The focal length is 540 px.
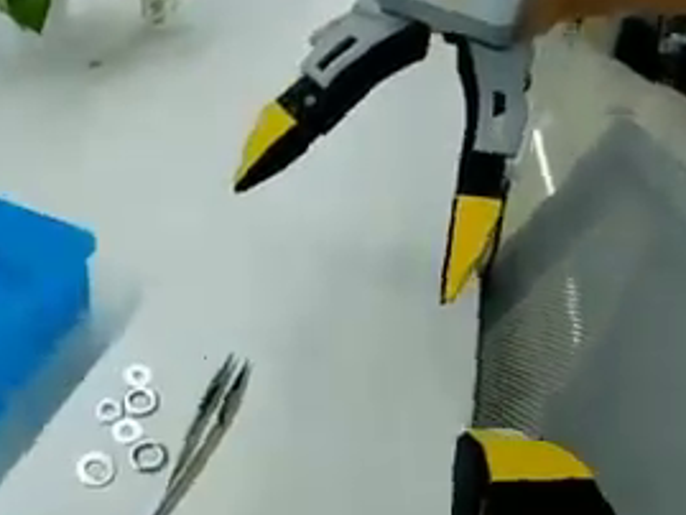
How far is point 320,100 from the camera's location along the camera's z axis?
0.898 ft

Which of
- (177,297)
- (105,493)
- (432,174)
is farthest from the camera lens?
(432,174)

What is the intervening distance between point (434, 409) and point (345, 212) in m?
0.20

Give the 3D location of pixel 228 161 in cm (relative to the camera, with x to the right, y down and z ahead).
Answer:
(-10.4, -8.8, 48.0)

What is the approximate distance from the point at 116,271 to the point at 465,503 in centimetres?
30.8

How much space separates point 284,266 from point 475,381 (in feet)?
0.52

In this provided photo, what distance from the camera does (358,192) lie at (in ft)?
1.58

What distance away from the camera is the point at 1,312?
0.939 ft

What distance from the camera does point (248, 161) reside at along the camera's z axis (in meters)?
0.28

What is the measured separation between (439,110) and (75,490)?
1.949 ft

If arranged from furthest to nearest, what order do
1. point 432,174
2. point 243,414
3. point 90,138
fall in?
point 432,174, point 90,138, point 243,414

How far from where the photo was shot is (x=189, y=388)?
28.7 centimetres

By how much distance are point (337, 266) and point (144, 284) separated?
14.0cm

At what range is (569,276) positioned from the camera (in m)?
0.35

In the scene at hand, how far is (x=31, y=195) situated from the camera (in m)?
0.39

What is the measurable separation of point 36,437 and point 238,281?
0.562 ft

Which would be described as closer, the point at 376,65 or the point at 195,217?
the point at 376,65

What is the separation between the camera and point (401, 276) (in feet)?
1.32

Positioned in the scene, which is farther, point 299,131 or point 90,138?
point 90,138

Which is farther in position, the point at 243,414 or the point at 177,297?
the point at 177,297

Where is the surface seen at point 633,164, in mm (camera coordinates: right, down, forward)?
(200, -53, 321)

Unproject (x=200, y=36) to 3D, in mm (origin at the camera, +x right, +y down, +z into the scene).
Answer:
(-207, -338, 752)

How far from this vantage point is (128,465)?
24.1 cm
